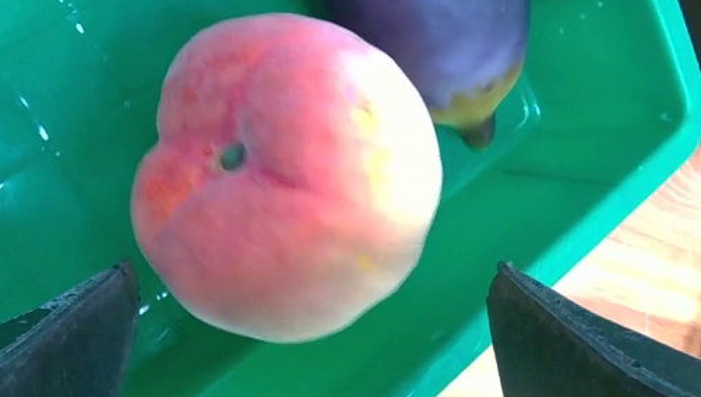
Q1. how far away is the point at (327, 241) from the camera in this shot
A1. Roughly 12.3 centimeters

Q2. Which is the closer of the two, the point at (584, 112) or the point at (676, 358)?
A2. The point at (676, 358)

Q3. Less than 30 centimeters between the lens and the point at (469, 48)?
A3. Yes

Q4. distance camera the point at (535, 44)
A4. Roughly 23.5 centimeters

